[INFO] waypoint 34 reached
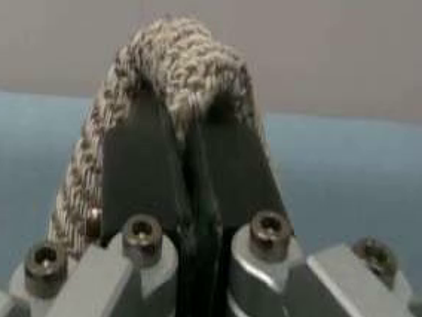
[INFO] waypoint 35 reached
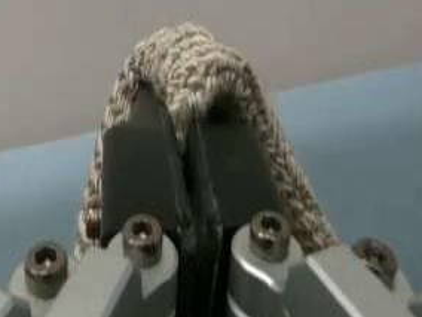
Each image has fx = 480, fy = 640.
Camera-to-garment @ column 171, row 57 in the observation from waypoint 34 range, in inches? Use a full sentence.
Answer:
From where the picture was taken, the garment @ column 171, row 57 in the observation from waypoint 34 is about 5.3 inches away.
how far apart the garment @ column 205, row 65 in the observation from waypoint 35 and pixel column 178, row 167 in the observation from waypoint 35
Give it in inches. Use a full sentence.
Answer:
The 3D distance between the garment @ column 205, row 65 in the observation from waypoint 35 and pixel column 178, row 167 in the observation from waypoint 35 comes to 1.0 inches.
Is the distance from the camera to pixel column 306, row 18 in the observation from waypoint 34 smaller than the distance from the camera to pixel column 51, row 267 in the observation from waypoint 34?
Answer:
no
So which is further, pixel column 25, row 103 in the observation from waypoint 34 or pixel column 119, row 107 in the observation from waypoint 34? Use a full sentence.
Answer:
Of the pair pixel column 25, row 103 in the observation from waypoint 34 and pixel column 119, row 107 in the observation from waypoint 34, the one farther out is pixel column 25, row 103 in the observation from waypoint 34.
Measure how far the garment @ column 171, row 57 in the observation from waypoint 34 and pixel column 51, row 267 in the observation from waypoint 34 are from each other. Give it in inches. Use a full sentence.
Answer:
The 3D distance between the garment @ column 171, row 57 in the observation from waypoint 34 and pixel column 51, row 267 in the observation from waypoint 34 comes to 2.5 inches.
